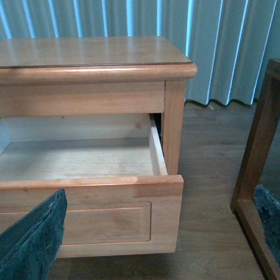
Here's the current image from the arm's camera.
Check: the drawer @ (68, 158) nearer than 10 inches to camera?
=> No.
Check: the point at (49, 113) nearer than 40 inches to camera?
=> Yes.
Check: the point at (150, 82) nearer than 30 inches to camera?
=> Yes.
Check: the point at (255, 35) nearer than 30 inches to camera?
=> No.
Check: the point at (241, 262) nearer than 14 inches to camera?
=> No.
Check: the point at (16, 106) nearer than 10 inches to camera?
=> No.
